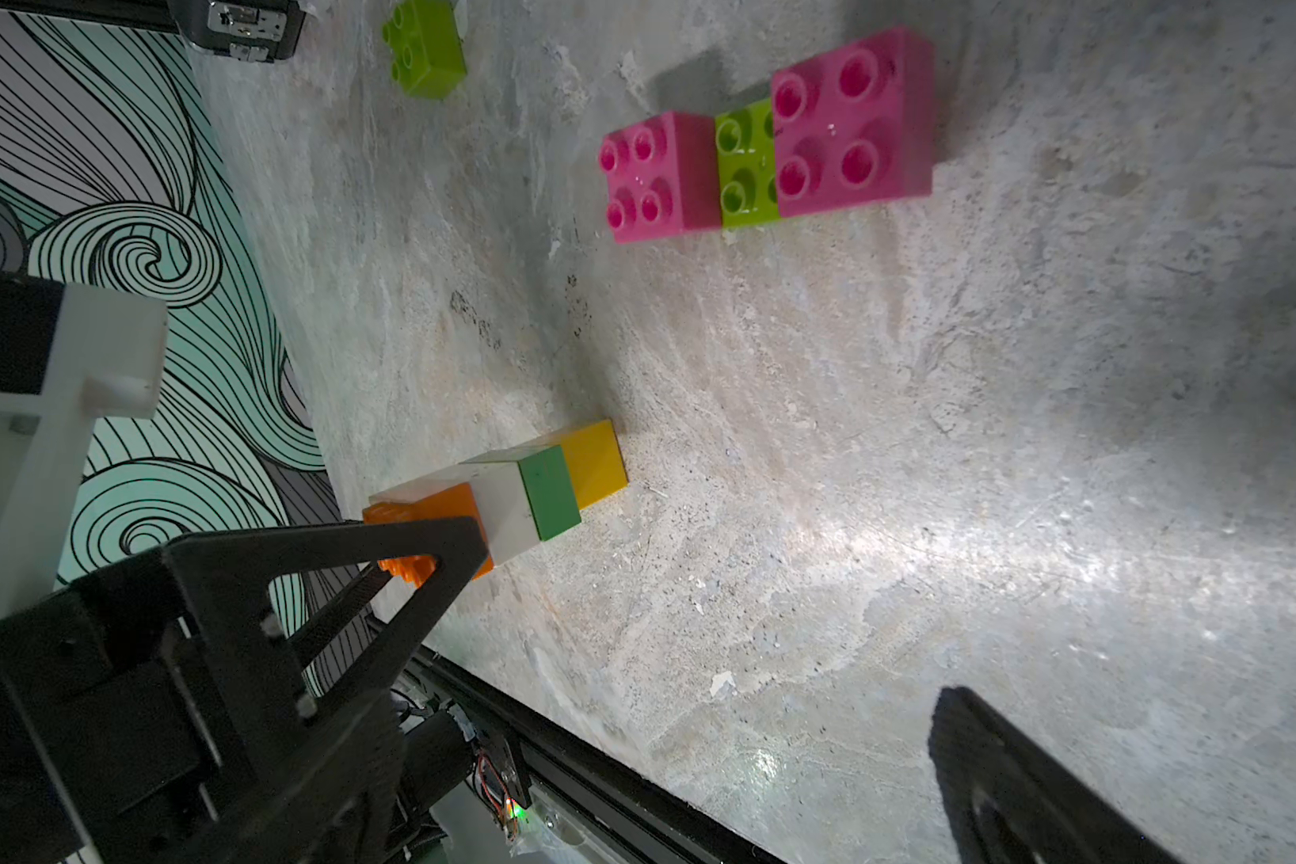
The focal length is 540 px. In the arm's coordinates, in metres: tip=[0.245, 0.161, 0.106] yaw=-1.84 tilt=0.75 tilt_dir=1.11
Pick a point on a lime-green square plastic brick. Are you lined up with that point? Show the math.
Lime-green square plastic brick: at (429, 73)
Going straight down, the gripper lands at: (889, 502)
Offset right in the picture: about -0.228 m
Offset up in the picture: about 0.137 m
Picture right, in the arm's axes = (cos(yaw), sin(yaw)) = (cos(-1.84), sin(-1.84)) = (-0.266, -0.964)
Picture up, in the arm's axes = (-sin(yaw), cos(yaw)) = (0.964, -0.266)
Move = offset right * picture right + offset up * picture up = -0.228 * (-0.266, -0.964) + 0.137 * (0.964, -0.266) = (0.193, 0.183) m
Goal = tip + move = (0.245, 0.161) + (0.193, 0.183) = (0.438, 0.344) m
Length of the move = sqrt(0.193^2 + 0.183^2) = 0.266 m
Lined up (within 0.02 m)? 0.266 >= 0.02, so no
